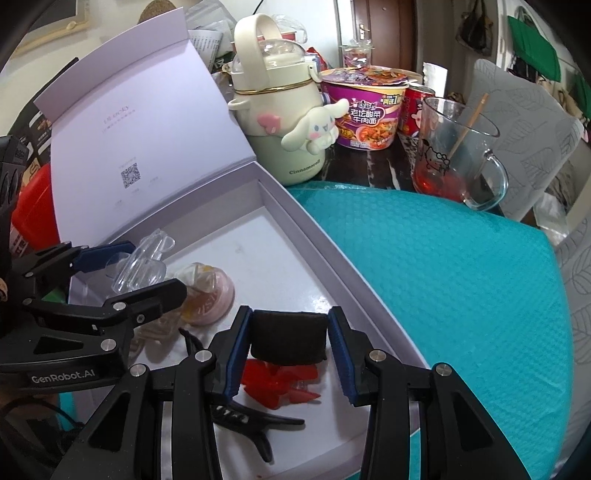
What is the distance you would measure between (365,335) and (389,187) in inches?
8.21

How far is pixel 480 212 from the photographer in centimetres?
17.3

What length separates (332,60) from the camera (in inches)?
21.83

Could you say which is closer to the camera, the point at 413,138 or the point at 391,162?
the point at 391,162

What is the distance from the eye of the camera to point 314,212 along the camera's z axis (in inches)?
8.34

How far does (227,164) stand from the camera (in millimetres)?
180

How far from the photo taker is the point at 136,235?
17.1 centimetres

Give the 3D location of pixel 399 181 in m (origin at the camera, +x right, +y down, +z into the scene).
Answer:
(0.134, -0.086, 0.247)

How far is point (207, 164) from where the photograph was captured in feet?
0.577

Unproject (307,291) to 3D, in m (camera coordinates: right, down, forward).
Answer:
(0.012, 0.030, 0.171)

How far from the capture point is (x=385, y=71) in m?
0.247

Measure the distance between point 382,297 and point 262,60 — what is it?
21.1 centimetres

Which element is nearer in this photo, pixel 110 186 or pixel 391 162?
pixel 110 186

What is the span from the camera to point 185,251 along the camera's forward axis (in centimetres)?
20.9

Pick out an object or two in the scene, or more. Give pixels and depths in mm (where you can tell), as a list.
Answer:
- red clip [277, 383]: 110 mm
- box floor [280, 266]: 187 mm
- black band [289, 337]

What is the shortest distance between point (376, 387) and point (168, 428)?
0.162m

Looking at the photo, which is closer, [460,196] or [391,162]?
[460,196]

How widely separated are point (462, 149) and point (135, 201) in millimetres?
295
